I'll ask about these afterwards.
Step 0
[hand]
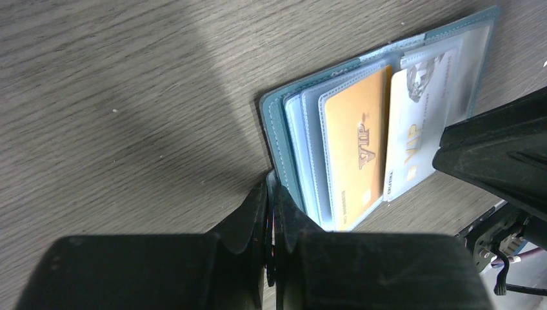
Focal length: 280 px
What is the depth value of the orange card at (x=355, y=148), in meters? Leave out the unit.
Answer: 0.155
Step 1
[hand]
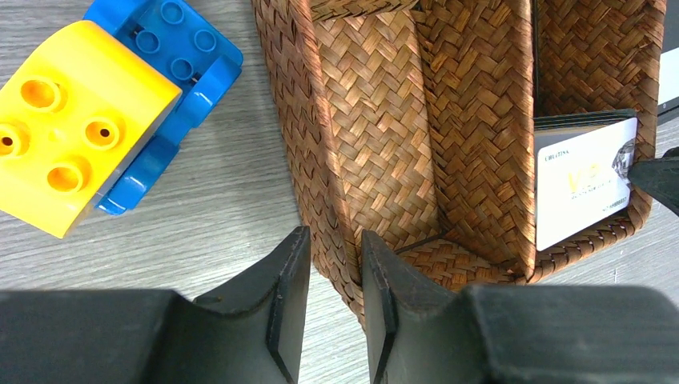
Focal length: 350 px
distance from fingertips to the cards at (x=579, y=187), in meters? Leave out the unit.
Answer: 0.137
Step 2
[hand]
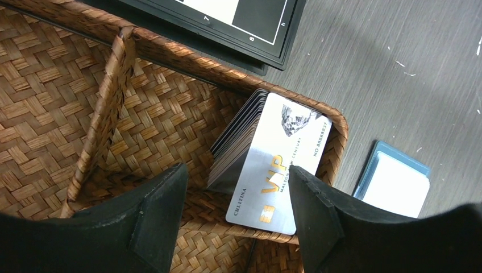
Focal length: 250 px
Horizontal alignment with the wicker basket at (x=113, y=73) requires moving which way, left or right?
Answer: left
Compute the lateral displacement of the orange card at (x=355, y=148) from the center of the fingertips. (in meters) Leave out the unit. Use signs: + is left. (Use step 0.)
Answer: -0.049
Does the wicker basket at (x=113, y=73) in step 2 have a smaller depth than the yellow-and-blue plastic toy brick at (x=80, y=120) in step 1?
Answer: no
